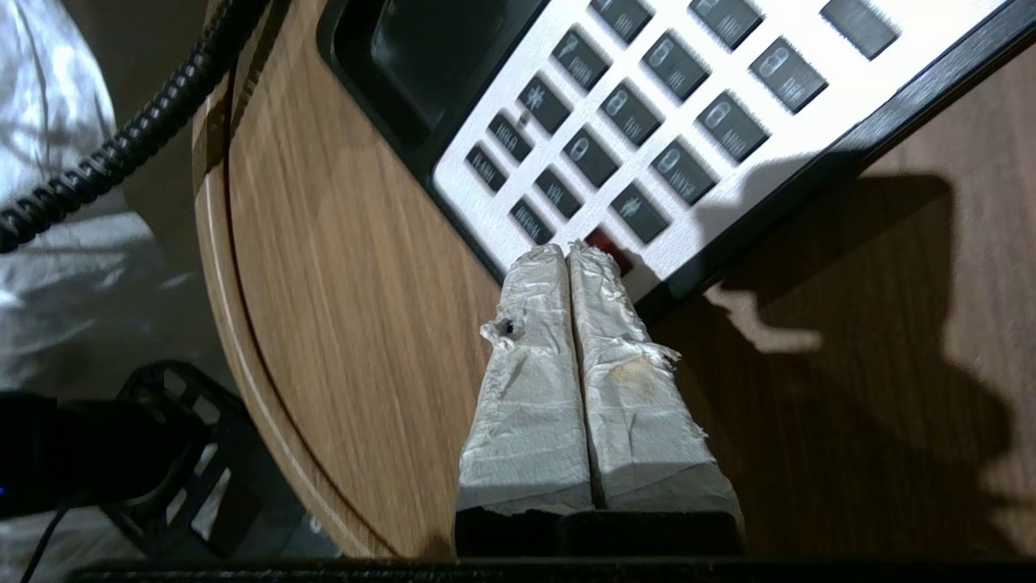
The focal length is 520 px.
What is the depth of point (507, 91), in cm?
14.0
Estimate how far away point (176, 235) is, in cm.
45.9
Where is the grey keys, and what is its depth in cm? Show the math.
Pixel: (631, 125)
Endpoints: (610, 94), (648, 135)
Span in pixels = √((648 − 610)² + (135 − 94)²) = 56 px
True span ≈ 1.4 cm
Distance = focal length × true span ÷ span in pixels = 520 × 1.4 ÷ 56 = 13.0 cm
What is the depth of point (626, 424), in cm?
7.8
